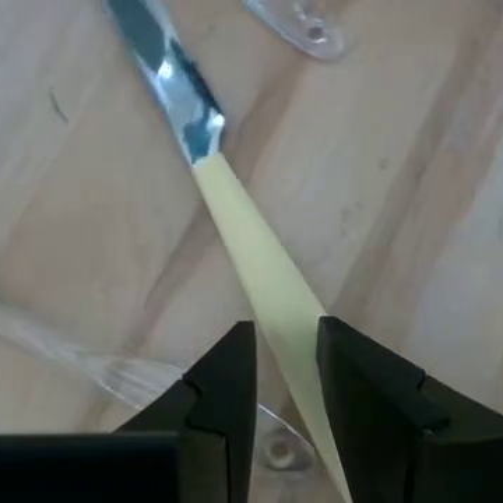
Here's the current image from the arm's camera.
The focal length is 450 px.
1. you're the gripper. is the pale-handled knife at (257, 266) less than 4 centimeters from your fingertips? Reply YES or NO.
YES.
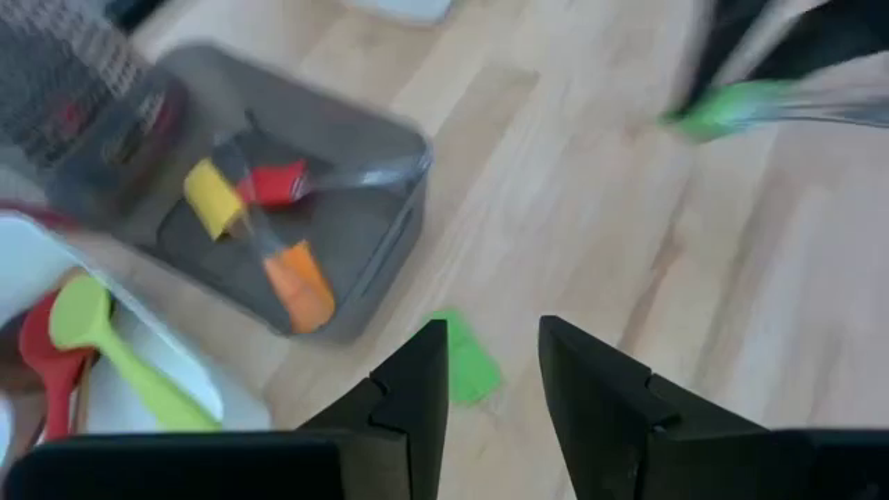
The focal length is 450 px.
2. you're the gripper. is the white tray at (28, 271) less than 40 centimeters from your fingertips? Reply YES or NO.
YES.
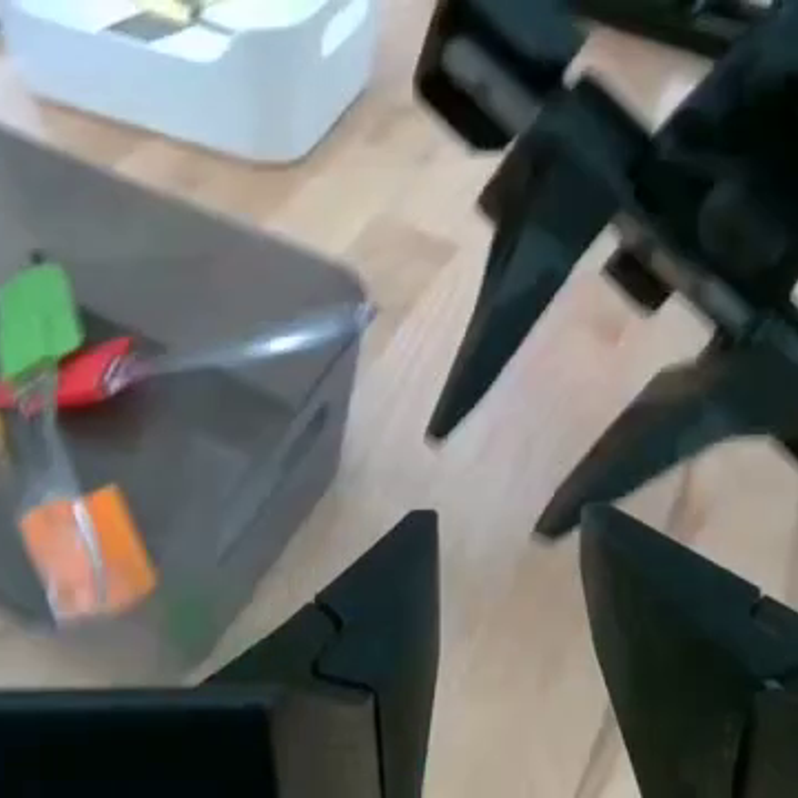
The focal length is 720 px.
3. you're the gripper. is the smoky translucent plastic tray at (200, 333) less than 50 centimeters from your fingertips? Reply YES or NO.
YES.
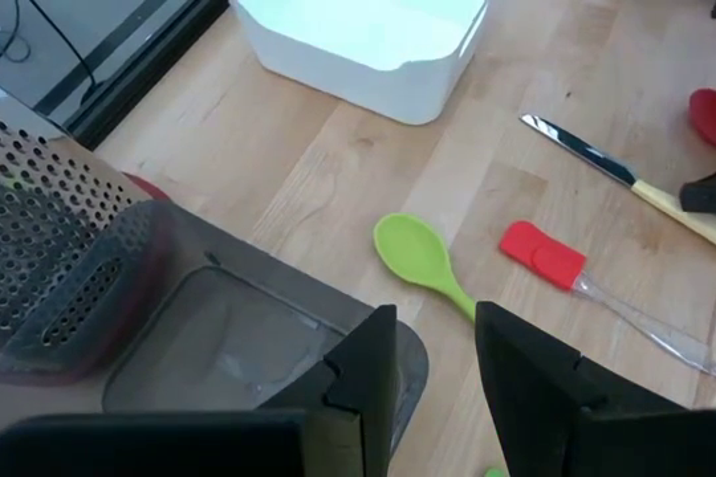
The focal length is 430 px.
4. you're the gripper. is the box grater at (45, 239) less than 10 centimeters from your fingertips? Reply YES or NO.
NO.
